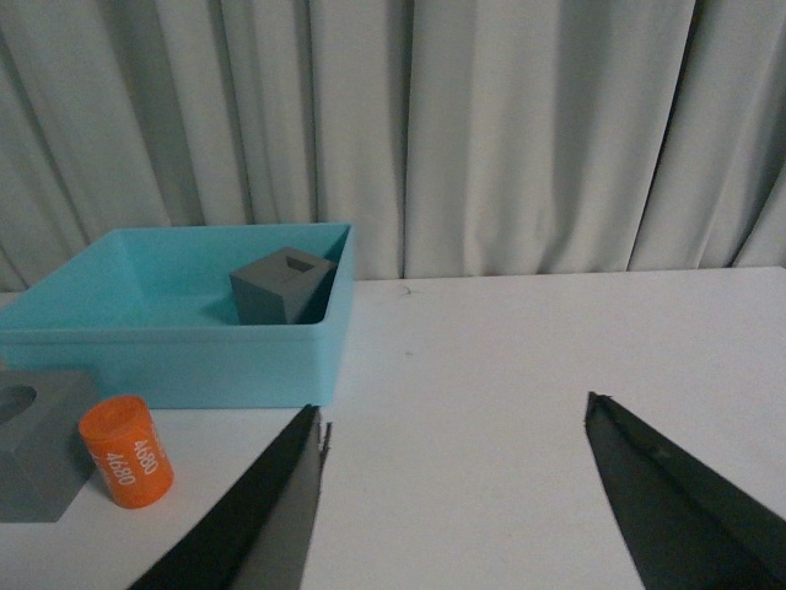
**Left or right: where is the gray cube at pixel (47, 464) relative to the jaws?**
Left

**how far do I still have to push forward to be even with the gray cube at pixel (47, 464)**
7.2 in

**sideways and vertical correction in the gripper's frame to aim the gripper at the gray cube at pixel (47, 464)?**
Left 10.9 in, down 8.9 in

